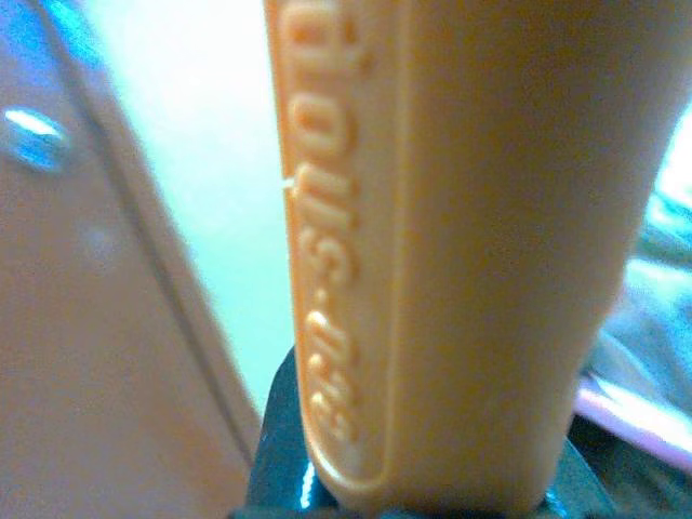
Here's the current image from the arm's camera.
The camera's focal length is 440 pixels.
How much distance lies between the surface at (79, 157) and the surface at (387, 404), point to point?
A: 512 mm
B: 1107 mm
A: 512 mm
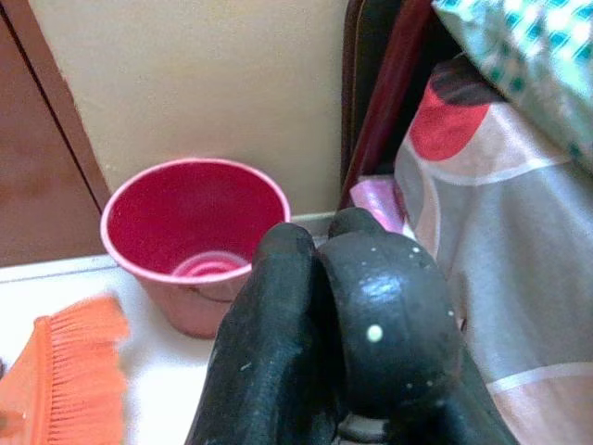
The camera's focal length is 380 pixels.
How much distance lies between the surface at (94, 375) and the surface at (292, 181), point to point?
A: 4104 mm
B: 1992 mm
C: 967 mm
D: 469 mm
D: 469 mm
